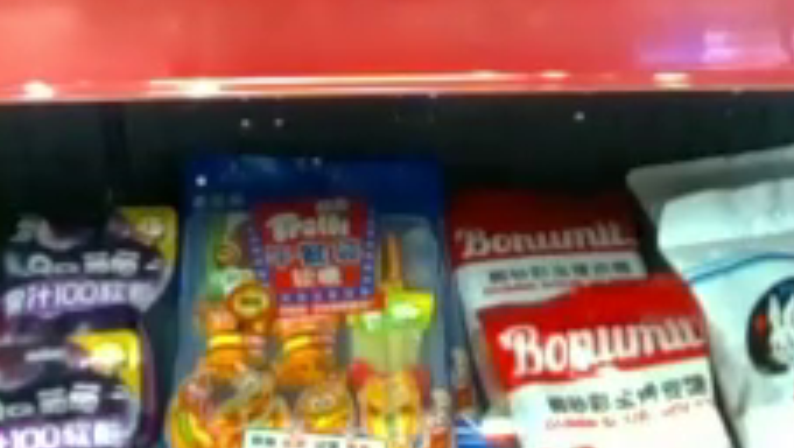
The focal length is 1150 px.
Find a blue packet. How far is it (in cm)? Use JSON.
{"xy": [309, 411], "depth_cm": 61.9}
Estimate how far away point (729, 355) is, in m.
0.642
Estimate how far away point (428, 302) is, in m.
0.668
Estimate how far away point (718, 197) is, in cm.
68.4
